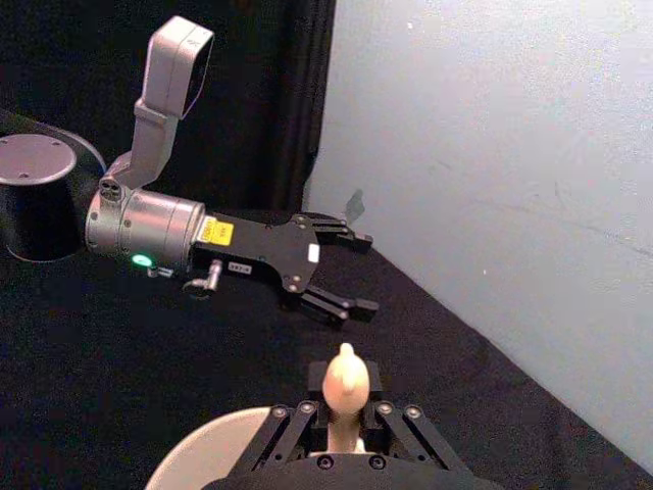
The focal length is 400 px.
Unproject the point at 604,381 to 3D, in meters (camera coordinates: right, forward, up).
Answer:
(0.274, 0.388, -0.133)

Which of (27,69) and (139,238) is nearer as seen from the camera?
(139,238)

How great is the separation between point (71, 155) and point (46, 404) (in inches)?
7.33

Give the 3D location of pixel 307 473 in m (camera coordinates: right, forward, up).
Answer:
(-0.004, 0.094, -0.053)

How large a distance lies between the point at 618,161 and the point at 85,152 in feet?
1.54

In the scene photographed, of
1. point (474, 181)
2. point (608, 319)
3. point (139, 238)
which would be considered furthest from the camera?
point (474, 181)

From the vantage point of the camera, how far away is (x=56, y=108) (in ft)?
2.45

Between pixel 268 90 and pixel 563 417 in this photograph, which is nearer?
pixel 563 417

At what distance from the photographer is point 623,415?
1.228ft

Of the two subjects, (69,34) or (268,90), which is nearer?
(69,34)

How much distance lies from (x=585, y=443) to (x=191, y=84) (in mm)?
439

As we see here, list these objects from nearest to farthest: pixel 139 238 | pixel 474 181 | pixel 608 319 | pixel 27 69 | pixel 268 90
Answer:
pixel 139 238
pixel 608 319
pixel 474 181
pixel 27 69
pixel 268 90

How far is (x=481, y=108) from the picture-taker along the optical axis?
20.29 inches

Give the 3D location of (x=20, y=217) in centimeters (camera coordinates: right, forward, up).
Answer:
(-20.7, 27.1, 1.9)

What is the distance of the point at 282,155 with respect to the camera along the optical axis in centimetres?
91.3

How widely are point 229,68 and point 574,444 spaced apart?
846 millimetres

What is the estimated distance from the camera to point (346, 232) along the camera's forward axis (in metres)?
0.36

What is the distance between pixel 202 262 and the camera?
12.23 inches

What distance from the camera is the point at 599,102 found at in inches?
15.34

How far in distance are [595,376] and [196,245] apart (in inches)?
15.72

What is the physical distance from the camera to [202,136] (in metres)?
0.87

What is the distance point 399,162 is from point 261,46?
16.69 inches

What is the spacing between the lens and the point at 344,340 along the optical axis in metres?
0.45
